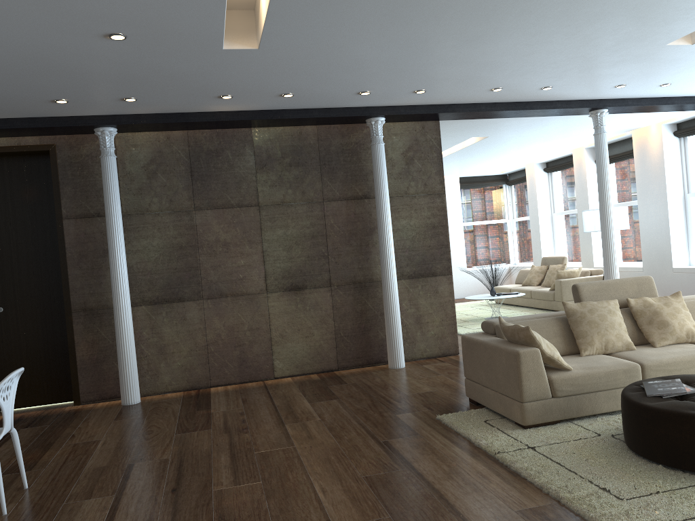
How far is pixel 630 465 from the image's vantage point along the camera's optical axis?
11.4 ft

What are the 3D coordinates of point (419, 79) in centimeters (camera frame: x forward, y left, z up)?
(582, -70, 175)

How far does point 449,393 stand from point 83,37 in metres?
4.16

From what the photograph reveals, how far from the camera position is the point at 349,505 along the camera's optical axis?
3.31 meters

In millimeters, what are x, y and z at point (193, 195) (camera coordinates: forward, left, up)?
(6737, 1721, 733)

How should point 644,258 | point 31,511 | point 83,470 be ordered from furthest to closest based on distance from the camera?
point 644,258 → point 83,470 → point 31,511

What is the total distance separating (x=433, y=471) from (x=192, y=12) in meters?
3.25

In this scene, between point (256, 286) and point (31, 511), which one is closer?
point (31, 511)

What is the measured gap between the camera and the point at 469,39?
4.79 metres

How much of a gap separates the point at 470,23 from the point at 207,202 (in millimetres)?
3578

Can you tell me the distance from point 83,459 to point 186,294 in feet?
8.01

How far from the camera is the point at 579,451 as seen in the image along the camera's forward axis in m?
3.78

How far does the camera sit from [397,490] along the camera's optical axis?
11.3ft

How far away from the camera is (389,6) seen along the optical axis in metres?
4.00

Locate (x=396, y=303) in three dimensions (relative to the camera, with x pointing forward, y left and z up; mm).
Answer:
(6951, -568, -498)

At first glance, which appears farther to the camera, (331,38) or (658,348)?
(658,348)

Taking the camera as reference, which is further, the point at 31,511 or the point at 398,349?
the point at 398,349

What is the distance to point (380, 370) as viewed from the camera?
6.91 metres

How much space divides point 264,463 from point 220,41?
9.88 ft

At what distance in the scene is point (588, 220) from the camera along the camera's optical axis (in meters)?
9.78

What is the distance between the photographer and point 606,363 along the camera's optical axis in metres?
4.54

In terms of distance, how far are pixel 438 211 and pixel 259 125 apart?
2385 mm

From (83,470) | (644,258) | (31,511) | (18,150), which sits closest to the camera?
(31,511)
